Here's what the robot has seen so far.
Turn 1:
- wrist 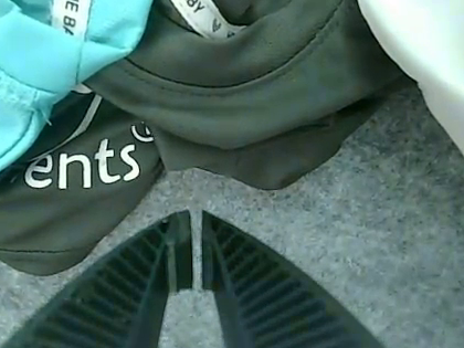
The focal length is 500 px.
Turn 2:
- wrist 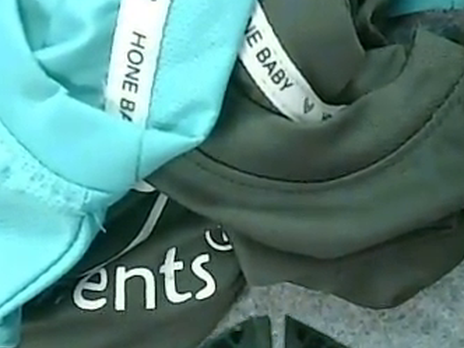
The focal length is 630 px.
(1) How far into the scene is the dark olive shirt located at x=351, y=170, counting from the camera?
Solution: 17.0 centimeters, roughly.
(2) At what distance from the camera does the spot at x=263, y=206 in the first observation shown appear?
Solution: 22.0 centimeters, roughly.
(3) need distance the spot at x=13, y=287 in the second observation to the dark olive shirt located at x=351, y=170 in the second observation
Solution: It's about 9.0 centimeters.
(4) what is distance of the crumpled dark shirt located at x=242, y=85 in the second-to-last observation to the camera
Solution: It's 16.8 centimeters away.
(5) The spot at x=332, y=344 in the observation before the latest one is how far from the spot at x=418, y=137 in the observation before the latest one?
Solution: Approximately 14.5 centimeters.
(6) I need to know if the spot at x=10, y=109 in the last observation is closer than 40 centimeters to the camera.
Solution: Yes
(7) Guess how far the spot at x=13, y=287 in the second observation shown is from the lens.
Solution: About 15.5 centimeters.
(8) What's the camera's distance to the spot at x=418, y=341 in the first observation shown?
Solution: Somewhere near 23.9 centimeters.
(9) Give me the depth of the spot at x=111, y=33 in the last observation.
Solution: Estimated at 14.3 centimeters.
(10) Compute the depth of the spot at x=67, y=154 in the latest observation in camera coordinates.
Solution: 14.6 centimeters, roughly.
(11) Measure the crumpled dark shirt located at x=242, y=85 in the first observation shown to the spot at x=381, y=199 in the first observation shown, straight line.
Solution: About 9.0 centimeters.
